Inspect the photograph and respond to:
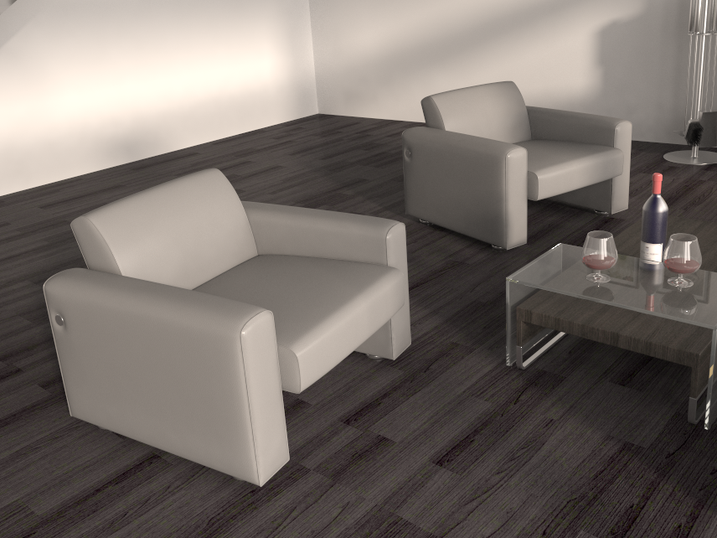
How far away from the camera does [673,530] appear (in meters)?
1.92

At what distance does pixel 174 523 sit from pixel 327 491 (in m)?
0.42

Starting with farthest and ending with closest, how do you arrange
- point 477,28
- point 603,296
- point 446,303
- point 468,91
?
point 477,28
point 468,91
point 446,303
point 603,296

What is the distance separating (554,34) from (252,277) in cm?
430

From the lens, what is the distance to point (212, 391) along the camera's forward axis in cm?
206

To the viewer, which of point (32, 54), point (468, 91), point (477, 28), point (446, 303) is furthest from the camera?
point (477, 28)

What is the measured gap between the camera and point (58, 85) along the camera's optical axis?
5668 millimetres

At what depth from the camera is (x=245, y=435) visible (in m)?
2.06

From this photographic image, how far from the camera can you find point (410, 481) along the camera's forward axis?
216 centimetres

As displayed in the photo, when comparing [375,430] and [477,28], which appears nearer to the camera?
[375,430]

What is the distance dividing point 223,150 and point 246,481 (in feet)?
15.4

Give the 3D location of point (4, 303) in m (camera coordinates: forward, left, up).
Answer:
(3.56, 1.71, -0.17)

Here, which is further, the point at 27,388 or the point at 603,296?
the point at 27,388

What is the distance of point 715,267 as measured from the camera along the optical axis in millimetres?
2787

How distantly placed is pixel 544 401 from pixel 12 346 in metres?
2.17

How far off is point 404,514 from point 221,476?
1.86 ft

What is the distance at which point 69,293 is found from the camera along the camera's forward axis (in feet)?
7.46

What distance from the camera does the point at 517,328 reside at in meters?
2.62

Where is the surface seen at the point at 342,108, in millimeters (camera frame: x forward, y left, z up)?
(7661, 170, 1674)

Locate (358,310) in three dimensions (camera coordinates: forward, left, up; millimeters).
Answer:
(2314, -1, -128)

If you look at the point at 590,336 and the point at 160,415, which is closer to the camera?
the point at 160,415

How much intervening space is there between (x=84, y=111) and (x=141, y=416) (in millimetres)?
4281

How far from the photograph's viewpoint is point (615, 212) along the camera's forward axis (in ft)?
13.5
